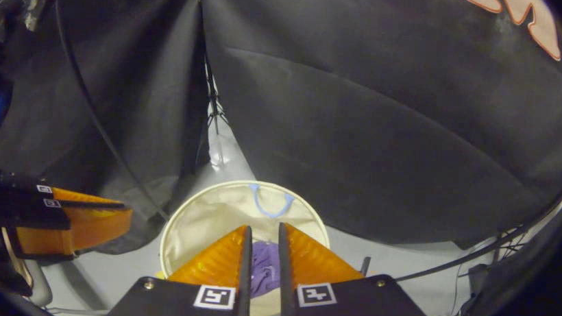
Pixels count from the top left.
Check if the point at (184, 122) is closer to camera than the point at (268, 18).

No.

Which is at a greater distance from the camera, the point at (185, 137) or the point at (123, 73)?

Of the two, the point at (185, 137) and the point at (123, 73), the farther is the point at (185, 137).

Who's farther from the camera here, the point at (412, 79) or the point at (408, 269)?

Checking the point at (412, 79) against the point at (408, 269), the farther from the camera turns out to be the point at (408, 269).

What's the distance to the point at (425, 154) from the camera position? Roughly is fine.

Measured from the camera, the point at (425, 154) is 41 cm away.

Based on this photo, what's the distance between the point at (425, 154) and the point at (185, 137)? Roughly is fine.

The distance separating the point at (425, 154) and the point at (185, 137) is roughly 62 cm.

